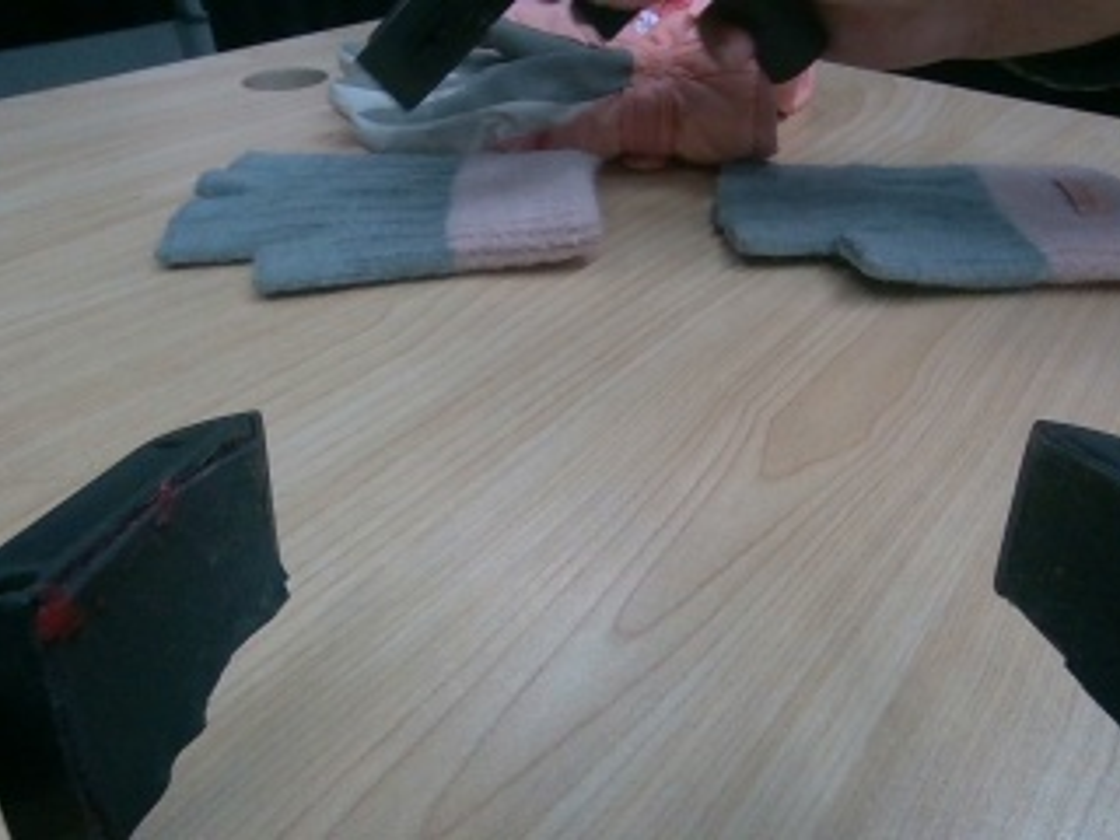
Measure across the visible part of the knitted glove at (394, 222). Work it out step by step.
Actual size ≈ 15.8 cm
Endpoints: (169, 225), (599, 220)
Size in the image = √((599 - 169)² + (225 - 220)²) = 430 px
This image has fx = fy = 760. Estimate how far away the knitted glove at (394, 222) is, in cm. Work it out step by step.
Distance from the camera = focal length × actual size / size in the image = 760 × 15.8 / 430 = 27.9 cm
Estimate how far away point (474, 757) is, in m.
0.131
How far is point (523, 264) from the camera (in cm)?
26.9
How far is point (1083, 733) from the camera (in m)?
0.135
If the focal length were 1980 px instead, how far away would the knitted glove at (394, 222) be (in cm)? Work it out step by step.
Distance from the camera = focal length × actual size / size in the image = 1980 × 15.8 / 430 = 72.8 cm
